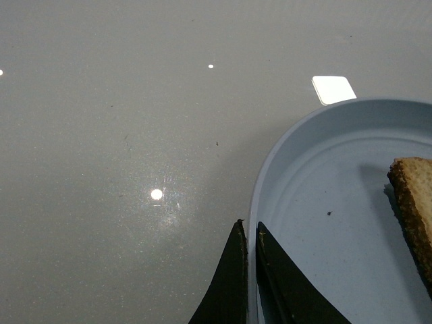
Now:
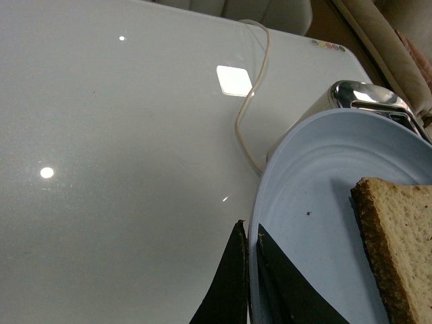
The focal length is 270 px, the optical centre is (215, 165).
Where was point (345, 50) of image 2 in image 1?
out of view
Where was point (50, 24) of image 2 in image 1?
out of view
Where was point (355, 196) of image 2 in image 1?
moved
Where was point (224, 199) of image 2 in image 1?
out of view
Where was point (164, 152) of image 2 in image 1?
out of view
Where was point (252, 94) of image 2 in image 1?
out of view
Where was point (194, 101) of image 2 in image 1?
out of view
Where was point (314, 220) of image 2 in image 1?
moved
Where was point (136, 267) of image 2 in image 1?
out of view
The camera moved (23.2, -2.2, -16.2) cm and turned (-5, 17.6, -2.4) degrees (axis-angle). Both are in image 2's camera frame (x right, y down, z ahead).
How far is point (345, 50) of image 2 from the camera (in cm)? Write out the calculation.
In image 1: out of view, so can't triangulate
Depth by eye ≈ 82.2 cm
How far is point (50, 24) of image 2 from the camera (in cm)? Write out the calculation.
In image 1: out of view, so can't triangulate
Depth by eye ≈ 45.1 cm
